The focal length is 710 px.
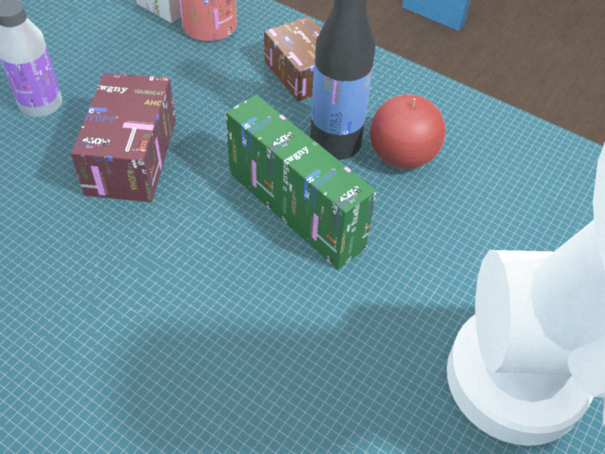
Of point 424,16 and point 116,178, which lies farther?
point 424,16

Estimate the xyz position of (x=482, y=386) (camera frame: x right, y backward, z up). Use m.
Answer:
(0.152, -0.606, -0.135)

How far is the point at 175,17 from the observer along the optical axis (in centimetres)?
94.5

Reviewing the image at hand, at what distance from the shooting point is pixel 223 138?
0.821 meters

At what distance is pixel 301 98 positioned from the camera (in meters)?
0.860

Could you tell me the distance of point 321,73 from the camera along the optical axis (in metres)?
0.721

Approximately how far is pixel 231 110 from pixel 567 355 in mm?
390

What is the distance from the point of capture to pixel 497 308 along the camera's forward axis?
21.03 inches

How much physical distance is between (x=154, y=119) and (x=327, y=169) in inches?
7.80

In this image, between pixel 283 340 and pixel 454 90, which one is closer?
pixel 283 340

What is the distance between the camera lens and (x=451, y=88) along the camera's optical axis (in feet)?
2.910

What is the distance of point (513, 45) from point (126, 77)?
5.660 ft

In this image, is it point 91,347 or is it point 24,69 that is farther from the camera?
point 24,69

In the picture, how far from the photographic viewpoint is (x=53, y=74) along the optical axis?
2.668 ft

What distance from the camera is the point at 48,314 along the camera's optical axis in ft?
2.205

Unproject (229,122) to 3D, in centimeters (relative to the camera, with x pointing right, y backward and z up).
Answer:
(-7.4, -72.1, 10.5)

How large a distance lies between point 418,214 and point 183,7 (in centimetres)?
40.0

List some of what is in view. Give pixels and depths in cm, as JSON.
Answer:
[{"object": "box", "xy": [299, 181], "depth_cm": 67.5}, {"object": "bottle", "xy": [27, 62], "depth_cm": 77.0}]
